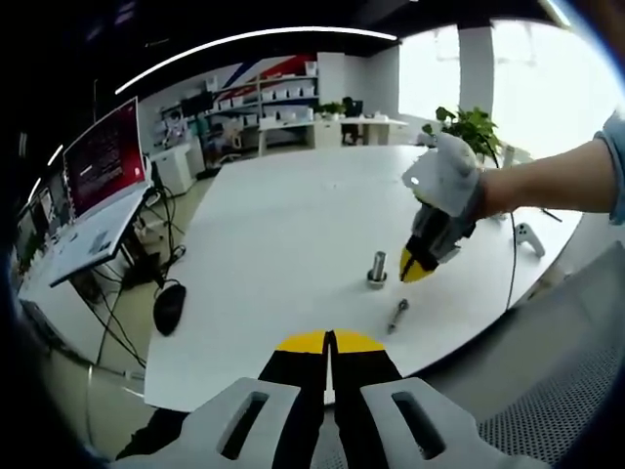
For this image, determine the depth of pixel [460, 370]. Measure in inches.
about 8.2 inches

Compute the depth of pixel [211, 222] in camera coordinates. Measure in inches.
about 21.6 inches

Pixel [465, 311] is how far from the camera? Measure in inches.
about 11.1 inches

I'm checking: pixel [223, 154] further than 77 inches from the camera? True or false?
true

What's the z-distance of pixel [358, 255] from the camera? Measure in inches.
about 16.3 inches

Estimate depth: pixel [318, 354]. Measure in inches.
about 3.2 inches

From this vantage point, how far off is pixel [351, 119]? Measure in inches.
about 121.6 inches

